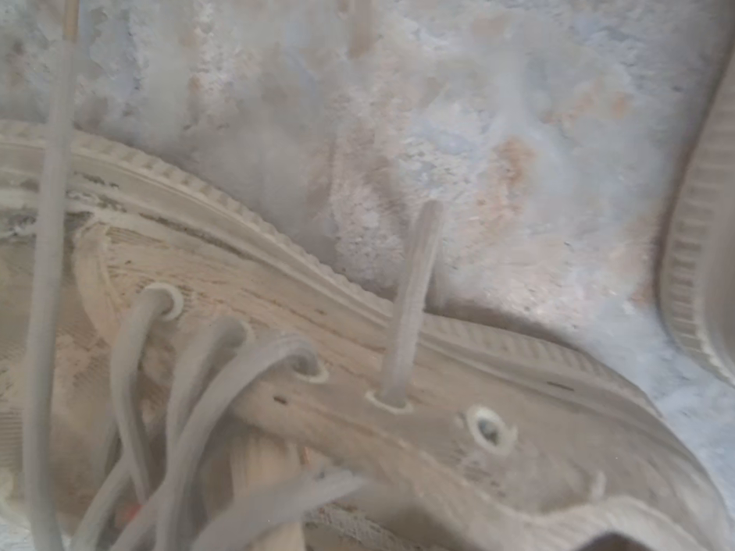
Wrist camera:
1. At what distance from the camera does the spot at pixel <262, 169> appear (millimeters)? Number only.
152
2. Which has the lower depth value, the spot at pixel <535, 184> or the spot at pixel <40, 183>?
spot at pixel <40, 183>
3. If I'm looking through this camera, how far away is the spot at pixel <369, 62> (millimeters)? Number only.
150
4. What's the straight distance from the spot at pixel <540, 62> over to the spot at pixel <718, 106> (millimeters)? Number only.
53
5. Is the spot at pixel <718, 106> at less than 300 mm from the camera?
yes
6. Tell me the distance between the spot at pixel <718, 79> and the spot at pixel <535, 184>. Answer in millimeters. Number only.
58
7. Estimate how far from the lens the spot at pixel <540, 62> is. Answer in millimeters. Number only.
160
